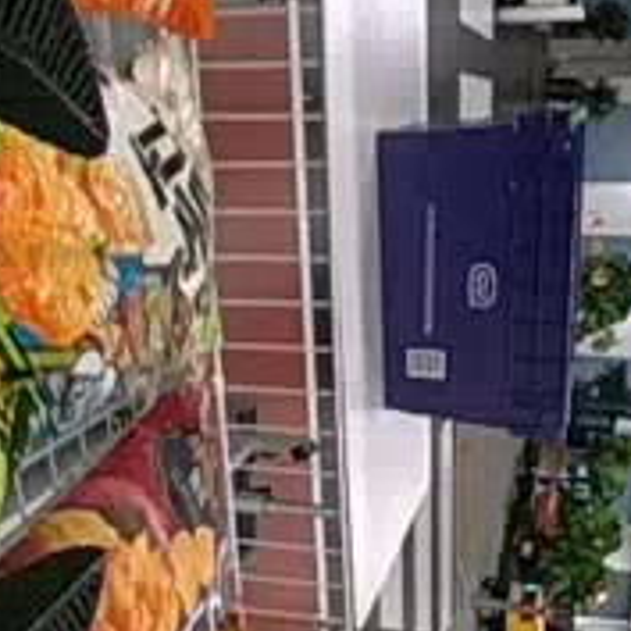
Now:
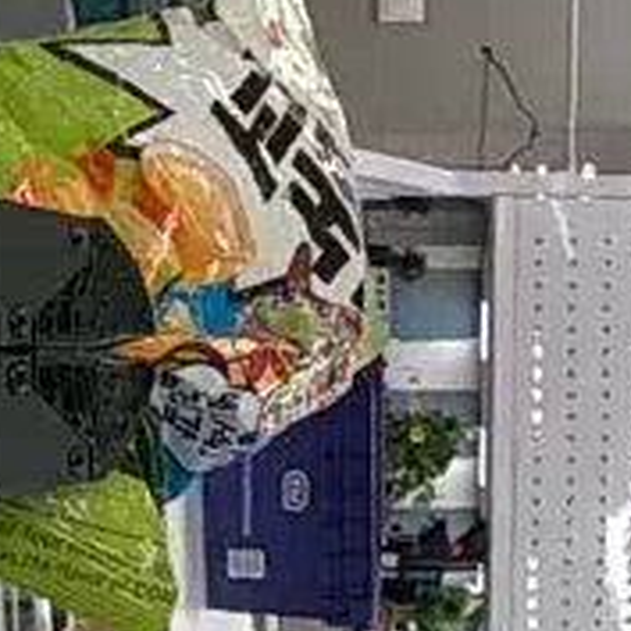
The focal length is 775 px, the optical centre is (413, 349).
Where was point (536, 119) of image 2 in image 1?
out of view
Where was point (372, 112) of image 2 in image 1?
out of view
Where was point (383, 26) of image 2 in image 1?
out of view
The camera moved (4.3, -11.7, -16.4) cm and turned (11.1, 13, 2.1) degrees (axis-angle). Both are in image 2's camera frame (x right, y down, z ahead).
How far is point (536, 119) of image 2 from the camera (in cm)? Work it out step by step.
In image 1: out of view, so can't triangulate
Depth ≈ 216.8 cm
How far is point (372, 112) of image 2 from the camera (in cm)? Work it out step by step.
In image 1: out of view, so can't triangulate
Depth ≈ 218.5 cm
